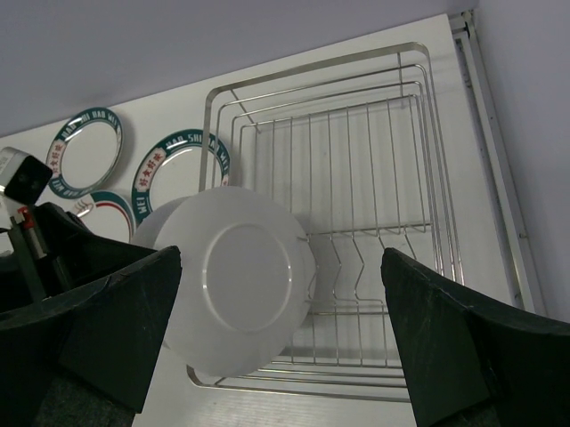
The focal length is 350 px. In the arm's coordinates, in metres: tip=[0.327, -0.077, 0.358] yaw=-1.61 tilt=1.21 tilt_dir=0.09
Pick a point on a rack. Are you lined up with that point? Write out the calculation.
Rack: pixel (356, 170)
Where the gripper would land if lowered straight down: (374, 301)
Error right in the image ≈ -0.012 m
Error up in the image ≈ 0.186 m
Image right, in the arm's axes = (cos(yaw), sin(yaw)) = (cos(-1.61), sin(-1.61)) = (-0.039, -0.999)
Image up, in the arm's axes = (-sin(yaw), cos(yaw)) = (0.999, -0.039)
Move = error right × image right + error up × image up = -0.012 × (-0.039, -0.999) + 0.186 × (0.999, -0.039) = (0.186, 0.005) m
Target = tip + move = (0.327, -0.077) + (0.186, 0.005) = (0.513, -0.072) m
Length of the move = √(0.186² + 0.005²) = 0.186 m
Lined up (within 0.02 m)? 0.186 ≥ 0.02, so no
